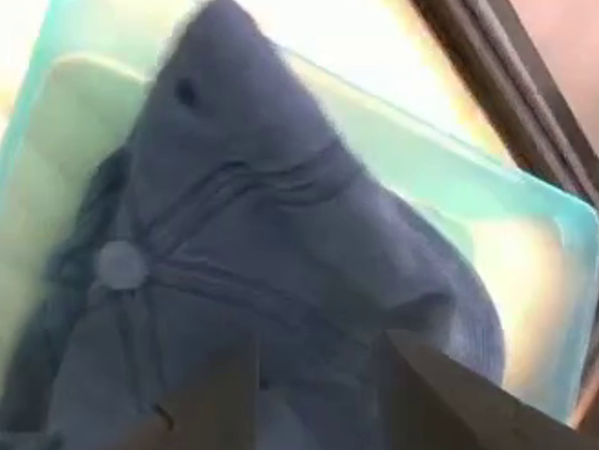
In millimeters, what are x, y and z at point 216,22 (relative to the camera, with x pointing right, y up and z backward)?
(-22, 52, -153)

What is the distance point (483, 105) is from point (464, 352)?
0.182 metres

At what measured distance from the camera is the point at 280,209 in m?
0.184

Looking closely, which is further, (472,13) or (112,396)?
(472,13)

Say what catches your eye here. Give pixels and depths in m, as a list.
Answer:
- dark blue hat [240, 249]: 0.198 m

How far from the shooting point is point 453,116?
32.8 cm

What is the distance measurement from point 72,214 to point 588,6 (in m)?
1.861

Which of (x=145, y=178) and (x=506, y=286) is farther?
(x=506, y=286)

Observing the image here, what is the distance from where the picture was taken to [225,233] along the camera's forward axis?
0.196 metres

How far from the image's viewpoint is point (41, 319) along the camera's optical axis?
21.7cm

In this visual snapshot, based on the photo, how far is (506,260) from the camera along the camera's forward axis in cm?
32.1

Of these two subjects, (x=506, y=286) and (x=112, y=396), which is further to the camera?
(x=506, y=286)

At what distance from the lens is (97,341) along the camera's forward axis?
20.3cm

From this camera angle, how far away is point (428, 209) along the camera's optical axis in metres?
0.305

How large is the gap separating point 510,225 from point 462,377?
23.8cm

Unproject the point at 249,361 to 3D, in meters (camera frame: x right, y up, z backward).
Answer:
(-0.008, -0.022, -0.094)

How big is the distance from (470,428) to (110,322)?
0.520ft

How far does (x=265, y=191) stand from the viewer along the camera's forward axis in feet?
0.597
